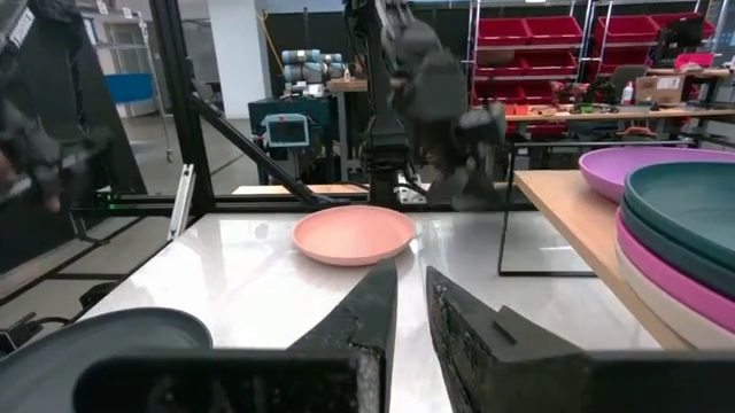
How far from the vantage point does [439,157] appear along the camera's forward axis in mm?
492

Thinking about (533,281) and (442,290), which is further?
(533,281)

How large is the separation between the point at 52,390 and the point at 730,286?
48.0cm

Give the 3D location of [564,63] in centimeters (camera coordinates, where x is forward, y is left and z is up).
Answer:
(356.3, -190.9, 140.2)

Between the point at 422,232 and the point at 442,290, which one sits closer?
the point at 442,290

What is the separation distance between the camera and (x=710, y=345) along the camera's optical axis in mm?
152

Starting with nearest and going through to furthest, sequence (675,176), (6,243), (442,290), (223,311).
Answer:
(442,290), (675,176), (223,311), (6,243)

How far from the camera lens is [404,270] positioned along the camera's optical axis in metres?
0.522

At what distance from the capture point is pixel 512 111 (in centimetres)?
301.5

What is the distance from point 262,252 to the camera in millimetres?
579

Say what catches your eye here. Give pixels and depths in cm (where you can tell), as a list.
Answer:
- purple plate (620,166)
- beige plate (666,310): 16.8 cm
- magenta plate (675,278): 16.0 cm

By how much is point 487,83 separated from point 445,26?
0.710 meters

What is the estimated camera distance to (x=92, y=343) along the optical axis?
0.370m

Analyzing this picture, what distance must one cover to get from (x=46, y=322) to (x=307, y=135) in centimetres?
230.4

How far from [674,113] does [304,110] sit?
2.775m

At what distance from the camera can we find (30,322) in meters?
0.413

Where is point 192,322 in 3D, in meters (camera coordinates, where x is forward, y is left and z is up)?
(0.381, 0.183, -0.120)

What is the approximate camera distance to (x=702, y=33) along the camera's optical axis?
3244 millimetres
